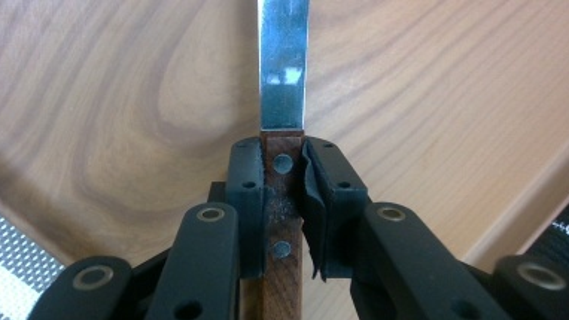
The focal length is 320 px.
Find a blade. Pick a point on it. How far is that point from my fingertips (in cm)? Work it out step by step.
Where the fingertips would meet: at (288, 184), depth: about 11.2 cm
Blade: at (283, 112), depth: about 9.6 cm
Forward = object depth - fingertip depth = 9.6 - 11.2 = -1.6 cm
Right of the fingertips: about -0.3 cm
Down from the fingertips: about -2.2 cm
Distance = sqrt(forward^2 + right^2 + down^2) = sqrt((-1.6)^2 + (-0.3)^2 + (-2.2)^2) = 2.7 cm
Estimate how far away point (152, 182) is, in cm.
10.6
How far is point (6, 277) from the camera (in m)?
0.099
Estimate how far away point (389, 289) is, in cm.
6.2
